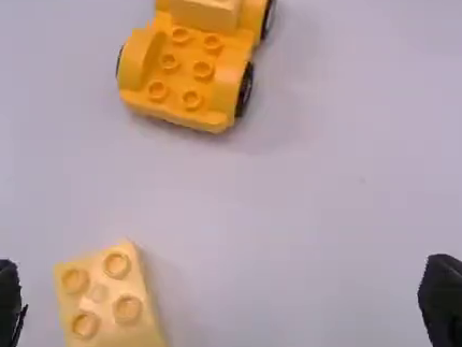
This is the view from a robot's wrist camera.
Alignment to the yellow car at (183,69), two components please: lateral and vertical.
Answer:
Left by 0.018 metres, up by 0.011 metres.
Determine if the end effector, advanced 0.08 metres along its pointing direction, would still be short of the paler yellow block at (106,311). Yes or no?
Answer:
No.
Determine if the end effector, advanced 0.2 metres along its pointing direction, would still be short of the yellow car at (183,69). Yes or no?
Answer:
No.
Q: in the end effector's frame, how should the end effector translate to align with the paler yellow block at (106,311)?
Answer:
Left by 0.042 metres, down by 0.055 metres.
